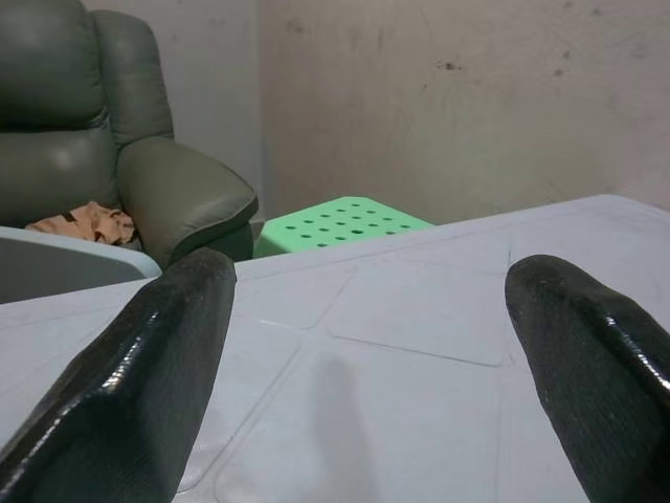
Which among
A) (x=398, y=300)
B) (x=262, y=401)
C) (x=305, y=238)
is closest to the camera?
(x=262, y=401)

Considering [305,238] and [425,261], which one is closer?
[425,261]

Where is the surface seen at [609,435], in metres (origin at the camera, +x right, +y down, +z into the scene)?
(0.044, 0.030, 0.067)

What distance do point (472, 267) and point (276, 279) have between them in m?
0.160

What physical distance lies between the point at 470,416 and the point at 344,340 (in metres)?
0.081

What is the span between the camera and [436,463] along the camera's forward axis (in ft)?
0.613

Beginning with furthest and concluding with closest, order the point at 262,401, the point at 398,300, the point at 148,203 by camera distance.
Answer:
1. the point at 148,203
2. the point at 398,300
3. the point at 262,401

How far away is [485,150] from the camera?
0.761 metres

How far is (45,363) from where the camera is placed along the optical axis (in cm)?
22.3

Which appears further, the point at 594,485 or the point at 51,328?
the point at 51,328

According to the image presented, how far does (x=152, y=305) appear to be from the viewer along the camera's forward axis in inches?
2.72

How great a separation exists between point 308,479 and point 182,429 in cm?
12.4

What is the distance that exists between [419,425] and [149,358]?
0.565 feet

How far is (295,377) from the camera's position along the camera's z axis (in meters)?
0.226

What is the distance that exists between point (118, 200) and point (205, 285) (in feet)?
3.826

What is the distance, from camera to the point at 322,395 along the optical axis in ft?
0.711

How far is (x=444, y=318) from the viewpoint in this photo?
282 mm

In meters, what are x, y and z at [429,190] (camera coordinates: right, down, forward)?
(0.190, -0.112, 0.846)

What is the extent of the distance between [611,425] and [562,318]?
1.9cm

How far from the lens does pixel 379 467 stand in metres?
0.183

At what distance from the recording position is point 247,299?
0.283m

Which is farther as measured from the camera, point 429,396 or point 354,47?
point 354,47

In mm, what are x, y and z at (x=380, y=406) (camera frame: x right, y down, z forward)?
(23, 80, 213)
